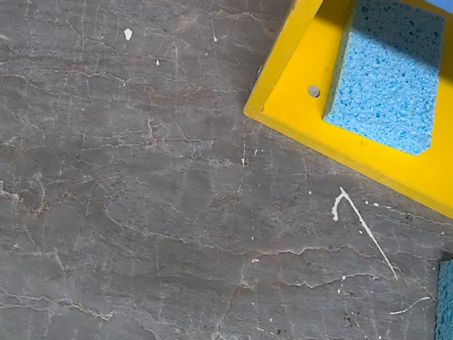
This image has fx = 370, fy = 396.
To fit around the blue sponge @ (385, 88), the fingers should spread 3.1 inches.
A straight line from the blue sponge @ (385, 88) to the white scratch @ (341, 196) would be 3.2 inches long.
Relative to the camera, the blue sponge @ (385, 88) sits at a depth of 11.0 inches.
The camera sees the white scratch @ (341, 196) at a depth of 10.9 inches.
